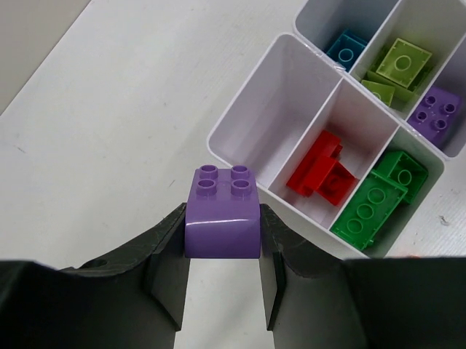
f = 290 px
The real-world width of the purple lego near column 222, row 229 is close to 0.031 m.
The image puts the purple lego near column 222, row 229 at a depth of 0.118 m.
